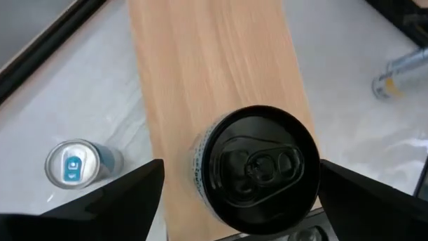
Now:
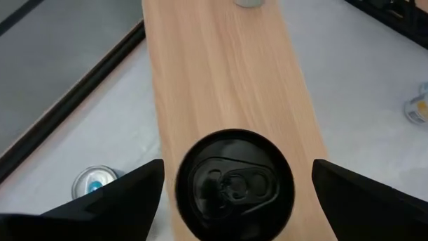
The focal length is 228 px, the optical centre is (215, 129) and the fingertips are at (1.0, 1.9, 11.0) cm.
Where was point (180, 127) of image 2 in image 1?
[168, 100]
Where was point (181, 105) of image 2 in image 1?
[168, 75]
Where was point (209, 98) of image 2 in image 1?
[198, 69]
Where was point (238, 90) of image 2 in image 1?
[229, 61]
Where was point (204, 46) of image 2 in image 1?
[192, 8]
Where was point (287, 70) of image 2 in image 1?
[279, 42]
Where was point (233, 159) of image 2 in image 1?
[259, 138]
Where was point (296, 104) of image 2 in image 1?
[287, 78]
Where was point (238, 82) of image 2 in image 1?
[229, 52]
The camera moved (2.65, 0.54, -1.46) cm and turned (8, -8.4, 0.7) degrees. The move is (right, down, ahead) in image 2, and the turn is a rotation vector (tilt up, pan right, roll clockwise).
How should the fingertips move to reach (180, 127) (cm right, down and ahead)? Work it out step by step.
Match in image 1: (168, 100)
Lens distortion: small
Corrected for the turn = (168, 100) rotated by (-8, 8.4, -0.7) degrees = (202, 133)
Disparity in x = 202 − 180 = 22 px
Pixels from centre = 202 − 215 = -13 px
Depth = (focal length × move right − pixels from centre × move ahead) ÷ disparity = (228 × 2.65 − (-13) × (-1.46)) ÷ 22 = (604.2 − 18.98) ÷ 22 = 585.22 ÷ 22 = 26.6 cm
Right of the camera = (x − centre x) × depth ÷ focal length = (180 − 215) × 26.6 ÷ 228 = -4.1 cm
Down from the camera = (y − centre y) × depth ÷ focal length = (127 − 129) × 26.6 ÷ 228 = -0.2 cm
Offset = (right, down, depth) − fingertips = (-4.1, -0.2, 26.6) − (1.0, 1.9, 11.0) = (-5.1, -2.1, 15.6) cm
Between the fingers? no
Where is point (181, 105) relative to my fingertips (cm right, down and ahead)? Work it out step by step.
Match in image 1: (168, 75)
Lens distortion: small
Corrected for the turn = (168, 75) rotated by (-8, 8.4, -0.7) degrees = (202, 109)
Disparity in x = 202 − 181 = 21 px
Pixels from centre = 202 − 215 = -13 px
Depth = (focal length × move right − pixels from centre × move ahead) ÷ disparity = (228 × 2.65 − (-13) × (-1.46)) ÷ 21 = (604.2 − 18.98) ÷ 21 = 585.22 ÷ 21 = 27.9 cm
Right of the camera = (x − centre x) × depth ÷ focal length = (181 − 215) × 27.9 ÷ 228 = -4.2 cm
Down from the camera = (y − centre y) × depth ÷ focal length = (105 − 129) × 27.9 ÷ 228 = -2.9 cm
Offset = (right, down, depth) − fingertips = (-4.2, -2.9, 27.9) − (1.0, 1.9, 11.0) = (-5.2, -4.8, 16.9) cm
Between the fingers? no
